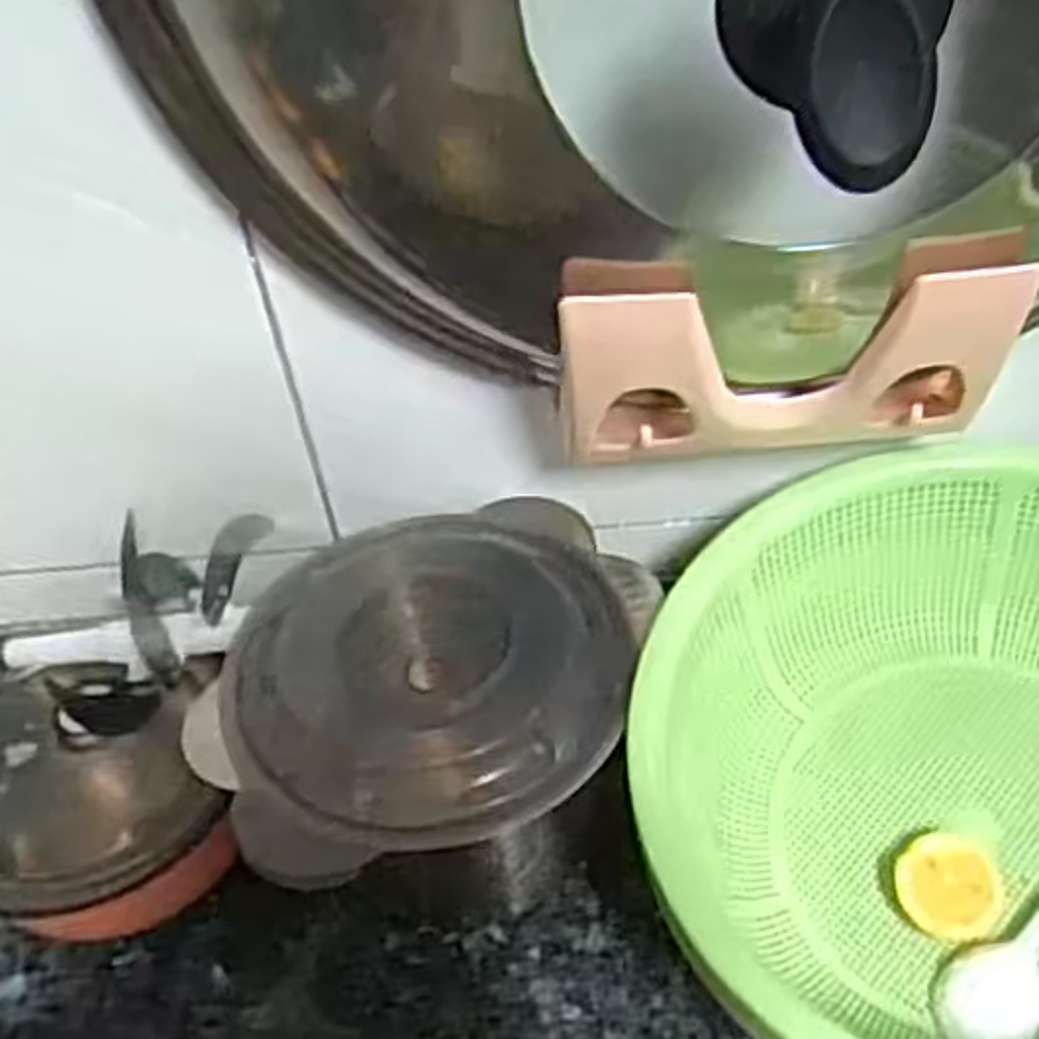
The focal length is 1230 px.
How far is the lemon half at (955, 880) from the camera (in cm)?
59.4
